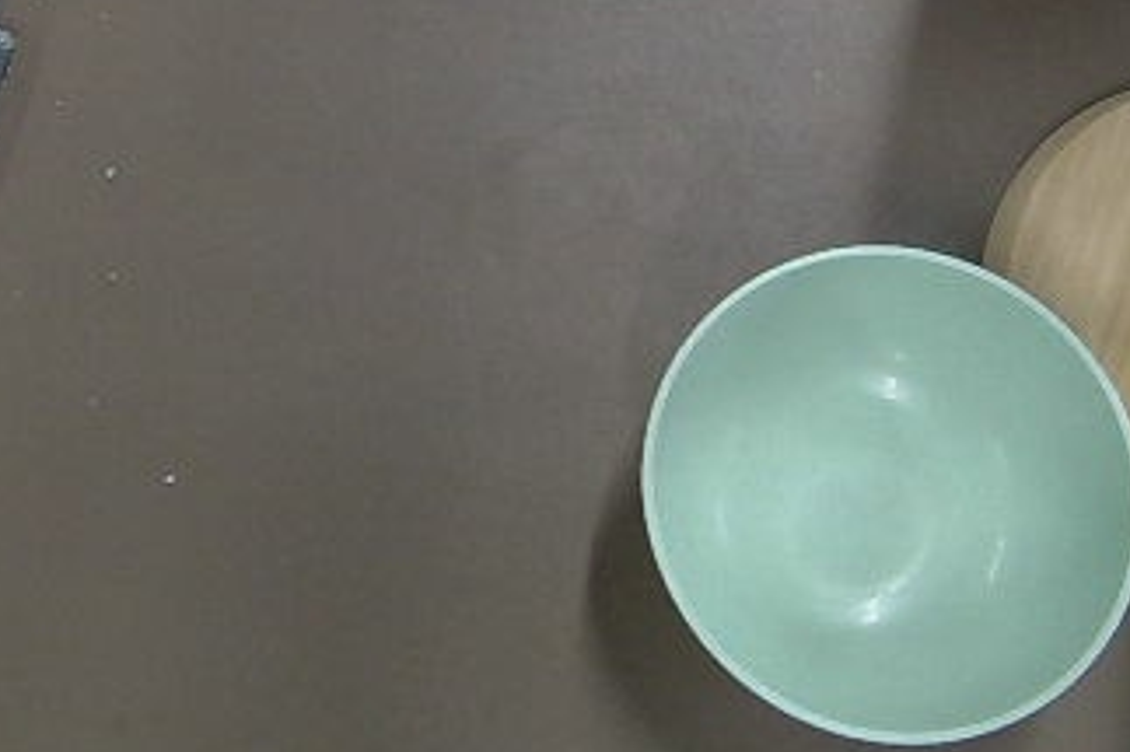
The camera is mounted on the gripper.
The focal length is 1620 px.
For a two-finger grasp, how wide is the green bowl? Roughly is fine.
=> about 13 centimetres
